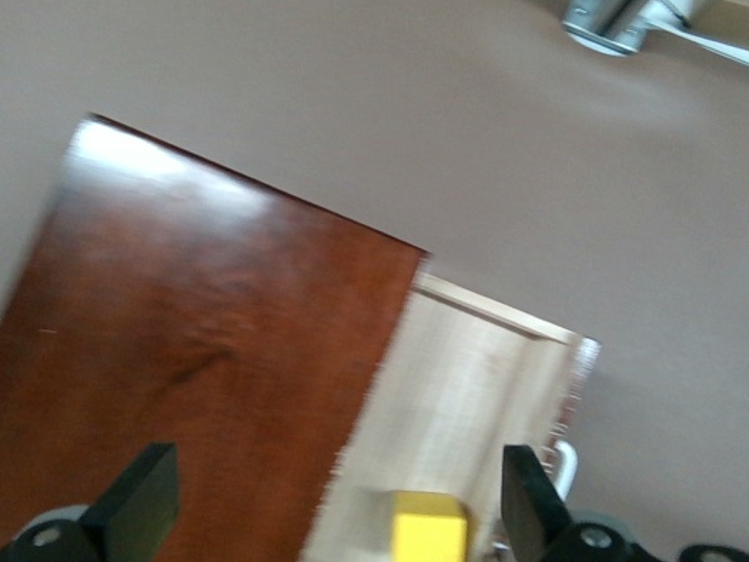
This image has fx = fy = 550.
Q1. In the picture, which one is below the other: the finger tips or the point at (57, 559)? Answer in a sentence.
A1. The point at (57, 559) appears below the finger tips in the picture.

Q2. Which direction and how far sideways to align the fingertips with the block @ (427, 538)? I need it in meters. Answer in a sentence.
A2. The sideways correction needed to align the end effector with the block @ (427, 538) is 0.048 m right.

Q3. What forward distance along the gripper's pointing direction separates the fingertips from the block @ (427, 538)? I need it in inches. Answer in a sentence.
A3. Depth-wise, along the approach, the block @ (427, 538) lies in front of the fingers by 8.6 in.

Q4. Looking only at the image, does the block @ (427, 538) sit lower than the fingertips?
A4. Yes.

